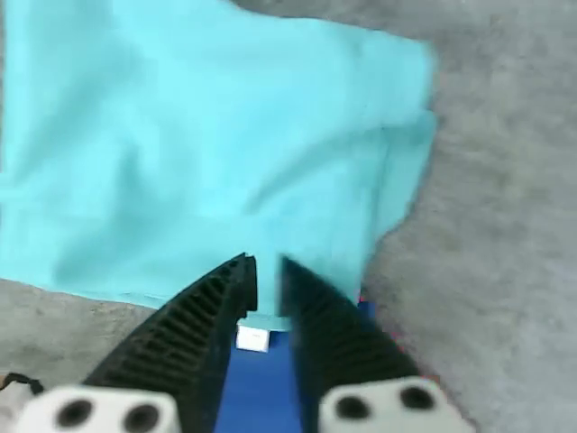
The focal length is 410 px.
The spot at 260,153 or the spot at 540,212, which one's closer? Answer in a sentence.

Pretty sure it's the spot at 260,153.

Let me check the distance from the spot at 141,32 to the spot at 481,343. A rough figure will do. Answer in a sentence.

The distance is about 24 centimeters.

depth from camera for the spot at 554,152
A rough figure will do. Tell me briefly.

19 centimeters.

